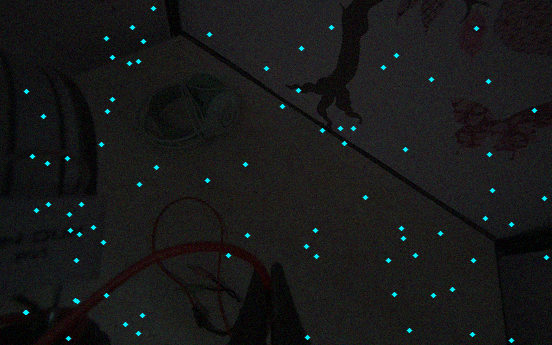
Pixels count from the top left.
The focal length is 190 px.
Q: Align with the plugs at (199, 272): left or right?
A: Left.
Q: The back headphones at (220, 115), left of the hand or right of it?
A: Left.
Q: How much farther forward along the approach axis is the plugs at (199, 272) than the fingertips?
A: 15.5 centimetres.
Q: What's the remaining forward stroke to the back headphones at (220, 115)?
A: 36.7 centimetres.
